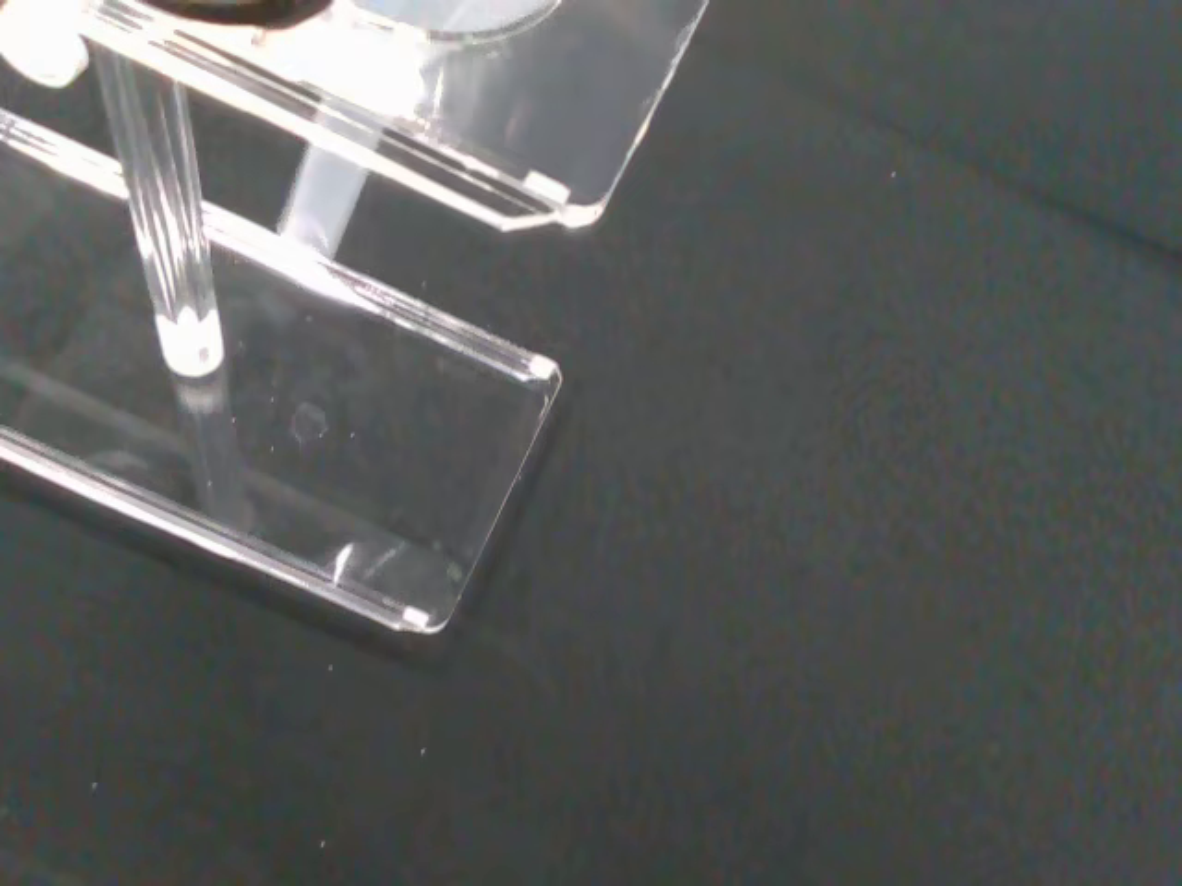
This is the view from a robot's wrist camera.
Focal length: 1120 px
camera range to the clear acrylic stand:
13.0 inches
